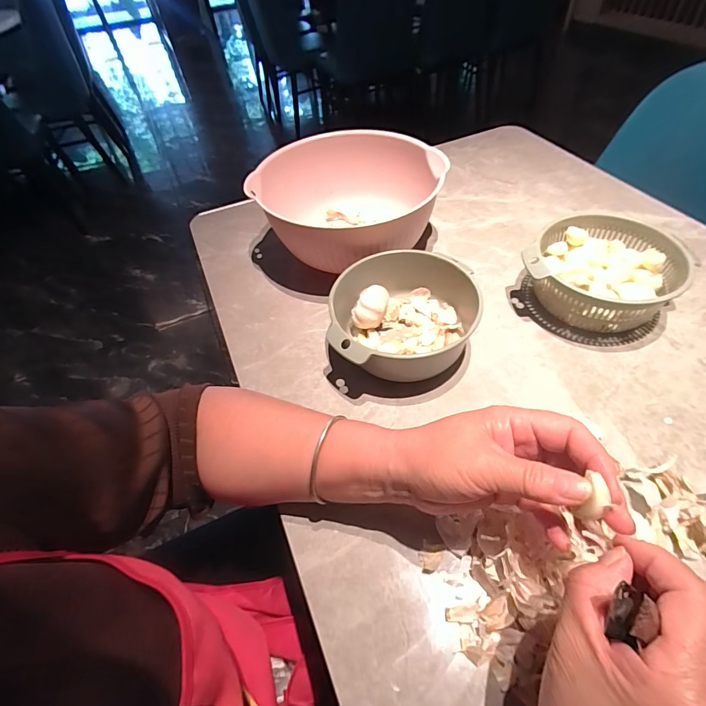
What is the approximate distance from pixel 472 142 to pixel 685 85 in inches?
13.48

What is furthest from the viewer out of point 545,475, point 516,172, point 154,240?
point 154,240

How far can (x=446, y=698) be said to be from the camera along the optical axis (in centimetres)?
26.6

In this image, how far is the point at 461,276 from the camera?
1.442ft

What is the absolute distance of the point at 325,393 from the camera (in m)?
0.432

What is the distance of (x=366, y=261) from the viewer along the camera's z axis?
46.7 cm

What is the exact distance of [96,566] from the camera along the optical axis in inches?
10.03

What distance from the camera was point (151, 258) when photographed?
1849 millimetres

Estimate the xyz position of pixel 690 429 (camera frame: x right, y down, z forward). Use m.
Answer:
(0.332, 0.074, 0.363)

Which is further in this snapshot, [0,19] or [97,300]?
[0,19]

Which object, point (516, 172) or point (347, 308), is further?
point (516, 172)

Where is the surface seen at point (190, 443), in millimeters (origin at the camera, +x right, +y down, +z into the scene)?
(-139, 78, 338)

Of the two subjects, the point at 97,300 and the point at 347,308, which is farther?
the point at 97,300

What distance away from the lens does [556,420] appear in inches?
9.58

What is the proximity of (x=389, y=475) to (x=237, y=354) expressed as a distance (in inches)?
11.06

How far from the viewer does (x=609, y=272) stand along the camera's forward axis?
43.4 cm

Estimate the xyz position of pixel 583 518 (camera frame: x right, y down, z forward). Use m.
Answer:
(0.134, 0.096, 0.219)

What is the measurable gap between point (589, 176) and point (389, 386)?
55.4cm

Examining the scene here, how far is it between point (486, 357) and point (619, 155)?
58.4 centimetres

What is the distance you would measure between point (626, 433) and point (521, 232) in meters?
0.339

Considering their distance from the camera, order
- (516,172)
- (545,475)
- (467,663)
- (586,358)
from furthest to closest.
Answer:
(516,172) > (586,358) > (467,663) > (545,475)

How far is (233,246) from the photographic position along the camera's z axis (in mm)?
617

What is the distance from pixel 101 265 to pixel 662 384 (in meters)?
2.067
